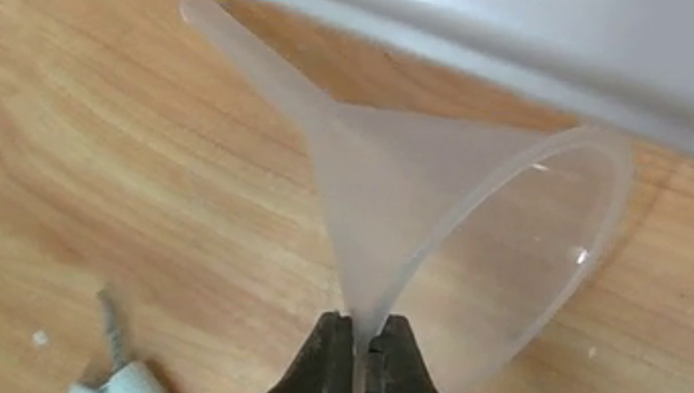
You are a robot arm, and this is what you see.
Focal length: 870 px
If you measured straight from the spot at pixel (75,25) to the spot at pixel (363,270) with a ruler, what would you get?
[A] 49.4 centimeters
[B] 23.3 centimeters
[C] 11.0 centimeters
[C]
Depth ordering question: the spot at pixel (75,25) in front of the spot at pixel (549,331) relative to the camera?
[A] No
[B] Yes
[A]
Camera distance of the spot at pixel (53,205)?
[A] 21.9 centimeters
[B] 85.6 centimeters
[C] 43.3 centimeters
[A]
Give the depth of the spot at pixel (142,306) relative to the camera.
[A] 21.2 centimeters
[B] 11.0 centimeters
[A]
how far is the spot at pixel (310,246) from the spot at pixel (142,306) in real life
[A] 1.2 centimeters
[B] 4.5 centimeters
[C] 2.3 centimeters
[B]
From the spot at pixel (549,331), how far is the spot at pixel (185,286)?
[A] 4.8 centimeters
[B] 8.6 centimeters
[B]
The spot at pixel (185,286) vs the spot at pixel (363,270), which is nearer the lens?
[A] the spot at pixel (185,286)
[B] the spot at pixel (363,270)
[B]
